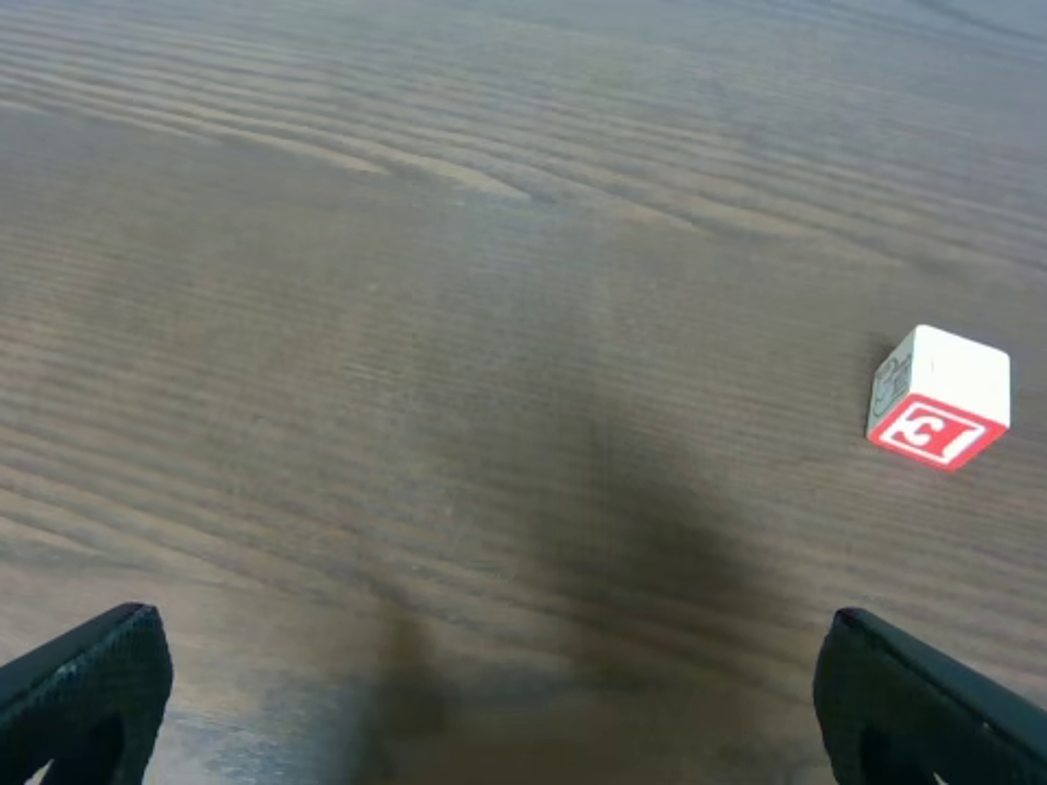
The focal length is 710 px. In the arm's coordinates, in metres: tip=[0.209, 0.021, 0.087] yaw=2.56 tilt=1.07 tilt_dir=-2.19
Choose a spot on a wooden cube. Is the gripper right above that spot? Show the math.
Wooden cube: pixel (941, 395)
Going straight down, the gripper lands at: (455, 758)
Gap right in the picture ≈ 0.144 m
Gap up in the picture ≈ 0.097 m
Picture right, in the arm's axes = (cos(yaw), sin(yaw)) = (cos(2.56), sin(2.56)) = (-0.836, 0.549)
Picture up, in the arm's axes = (-sin(yaw), cos(yaw)) = (-0.549, -0.836)
Move = gap right × picture right + gap up × picture up = 0.144 × (-0.836, 0.549) + 0.097 × (-0.549, -0.836) = (-0.174, -0.002) m
Target = tip + move = (0.209, 0.021) + (-0.174, -0.002) = (0.035, 0.019) m
Length of the move = √((-0.174)² + (-0.002)²) = 0.174 m
Lined up (within 0.02 m)? 0.174 ≥ 0.02, so no
